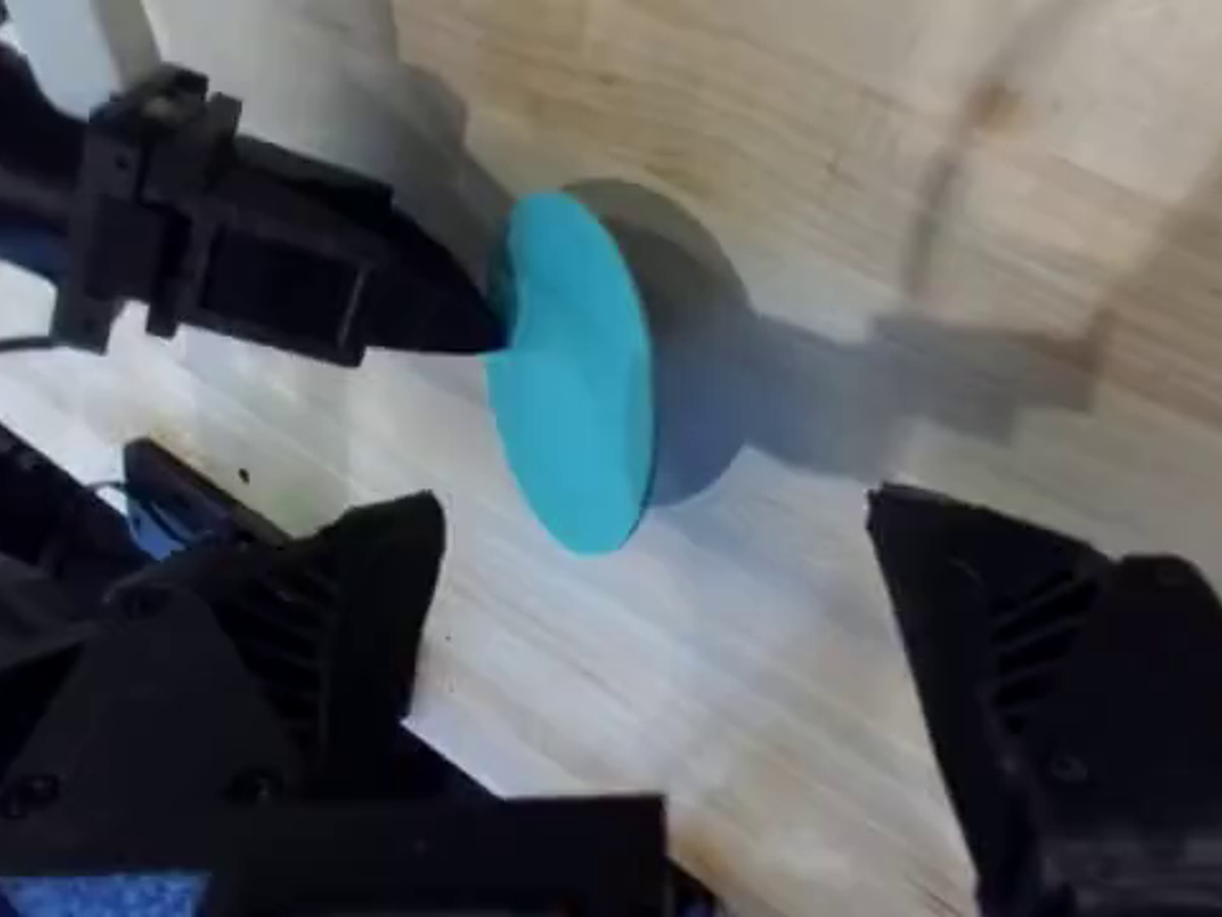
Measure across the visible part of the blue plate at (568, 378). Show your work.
True size ≈ 11.4 cm
Edges: (560, 193), (579, 552)
Size in the image = √((579 − 560)² + (552 − 193)²) = 360 px
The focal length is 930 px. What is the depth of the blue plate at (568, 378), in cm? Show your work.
Distance = focal length × true size ÷ size in the image = 930 × 11.4 ÷ 360 = 29.4 cm
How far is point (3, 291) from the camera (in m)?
0.514
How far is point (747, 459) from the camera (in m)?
0.303
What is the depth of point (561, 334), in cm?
29.3
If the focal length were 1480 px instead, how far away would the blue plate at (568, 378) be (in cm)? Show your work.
Distance = focal length × true size ÷ size in the image = 1480 × 11.4 ÷ 360 = 46.9 cm
